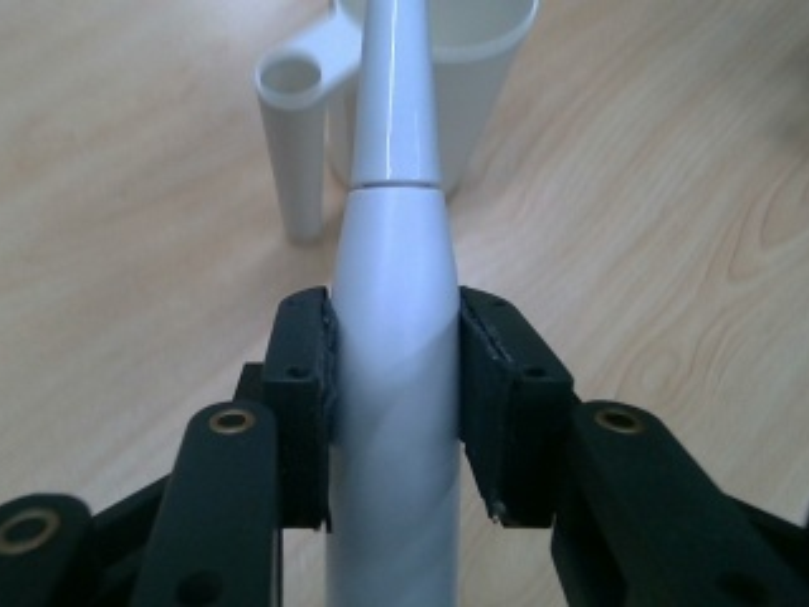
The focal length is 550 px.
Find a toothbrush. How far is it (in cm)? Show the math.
Location: (395, 448)
Endpoints: (334, 302), (458, 305)
Size in the image = √((458 − 334)² + (305 − 302)²) = 124 px
Actual size ≈ 2.1 cm
Distance = focal length × actual size ÷ size in the image = 550 × 2.1 ÷ 124 = 9.3 cm
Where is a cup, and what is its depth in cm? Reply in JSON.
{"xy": [304, 72], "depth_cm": 16.9}
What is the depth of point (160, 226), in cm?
26.2
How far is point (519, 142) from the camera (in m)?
0.287
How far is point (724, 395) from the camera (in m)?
0.236
